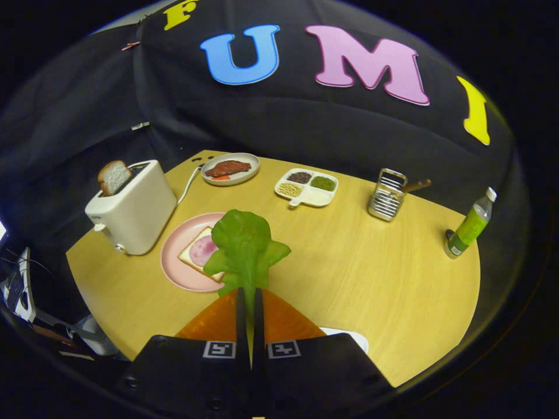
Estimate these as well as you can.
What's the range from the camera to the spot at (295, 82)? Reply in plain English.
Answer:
It's roughly 46.7 cm from the lens.
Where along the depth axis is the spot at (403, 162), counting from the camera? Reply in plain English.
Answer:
Approximately 50.7 cm.
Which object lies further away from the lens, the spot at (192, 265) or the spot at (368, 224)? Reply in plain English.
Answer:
The spot at (368, 224), I'd say.
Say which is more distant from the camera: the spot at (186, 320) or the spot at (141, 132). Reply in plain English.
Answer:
The spot at (141, 132) sits farther back.
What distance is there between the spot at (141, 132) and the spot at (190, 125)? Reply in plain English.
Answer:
Roughly 31.8 cm.
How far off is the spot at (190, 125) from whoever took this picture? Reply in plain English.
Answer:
78.7 cm, roughly.
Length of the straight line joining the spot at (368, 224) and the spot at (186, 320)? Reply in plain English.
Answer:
About 44.1 cm.
